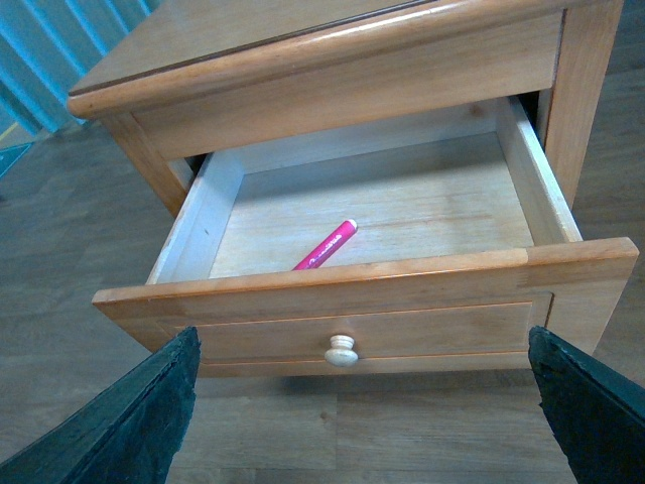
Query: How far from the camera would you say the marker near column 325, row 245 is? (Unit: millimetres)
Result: Close to 416 millimeters.
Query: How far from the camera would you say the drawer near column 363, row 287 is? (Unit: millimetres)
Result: Close to 259 millimeters.
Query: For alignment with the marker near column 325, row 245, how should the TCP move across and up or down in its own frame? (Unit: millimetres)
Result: The alignment correction needed for the marker near column 325, row 245 in the gripper frame is 7 millimeters left and 138 millimeters down.
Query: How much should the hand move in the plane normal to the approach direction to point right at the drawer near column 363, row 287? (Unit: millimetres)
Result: The gripper should go 17 millimeters right and 83 millimeters down.
